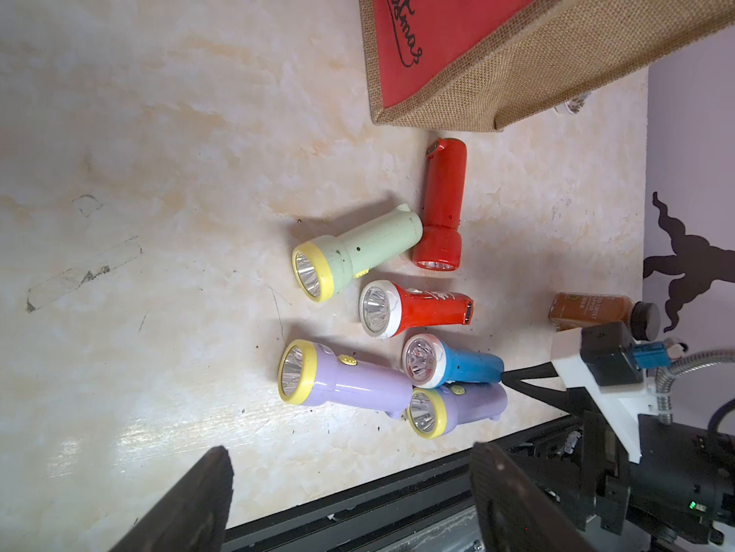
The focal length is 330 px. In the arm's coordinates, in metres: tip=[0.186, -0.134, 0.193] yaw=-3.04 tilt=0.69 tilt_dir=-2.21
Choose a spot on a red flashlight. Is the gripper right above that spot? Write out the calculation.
Red flashlight: at (437, 252)
Spot straight below the gripper: (234, 356)
Offset right in the picture ≈ 0.174 m
Offset up in the picture ≈ 0.081 m
Picture right, in the arm's axes = (cos(yaw), sin(yaw)) = (cos(-3.04), sin(-3.04)) = (-0.995, -0.101)
Picture up, in the arm's axes = (-sin(yaw), cos(yaw)) = (0.101, -0.995)
Move = offset right * picture right + offset up * picture up = 0.174 * (-0.995, -0.101) + 0.081 * (0.101, -0.995) = (-0.165, -0.098) m
Target = tip + move = (0.186, -0.134) + (-0.165, -0.098) = (0.021, -0.232) m
Length of the move = sqrt((-0.165)^2 + (-0.098)^2) = 0.192 m
Lined up (within 0.02 m)? 0.192 >= 0.02, so no
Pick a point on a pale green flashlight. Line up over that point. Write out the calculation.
Pale green flashlight: at (329, 260)
Spot straight below the gripper: (234, 356)
Offset right in the picture ≈ 0.058 m
Offset up in the picture ≈ 0.068 m
Picture right, in the arm's axes = (cos(yaw), sin(yaw)) = (cos(-3.04), sin(-3.04)) = (-0.995, -0.101)
Picture up, in the arm's axes = (-sin(yaw), cos(yaw)) = (0.101, -0.995)
Move = offset right * picture right + offset up * picture up = 0.058 * (-0.995, -0.101) + 0.068 * (0.101, -0.995) = (-0.051, -0.074) m
Target = tip + move = (0.186, -0.134) + (-0.051, -0.074) = (0.135, -0.208) m
Length of the move = sqrt((-0.051)^2 + (-0.074)^2) = 0.090 m
Already lined up (within 0.02 m)? 0.090 >= 0.02, so no
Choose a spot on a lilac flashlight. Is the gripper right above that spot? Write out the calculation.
Lilac flashlight: at (320, 376)
Spot straight below the gripper: (234, 356)
Offset right in the picture ≈ 0.053 m
Offset up in the picture ≈ -0.011 m
Picture right, in the arm's axes = (cos(yaw), sin(yaw)) = (cos(-3.04), sin(-3.04)) = (-0.995, -0.101)
Picture up, in the arm's axes = (-sin(yaw), cos(yaw)) = (0.101, -0.995)
Move = offset right * picture right + offset up * picture up = 0.053 * (-0.995, -0.101) + (-0.011) * (0.101, -0.995) = (-0.054, 0.006) m
Target = tip + move = (0.186, -0.134) + (-0.054, 0.006) = (0.132, -0.128) m
Length of the move = sqrt((-0.054)^2 + 0.006^2) = 0.054 m
Lined up (within 0.02 m)? 0.054 >= 0.02, so no
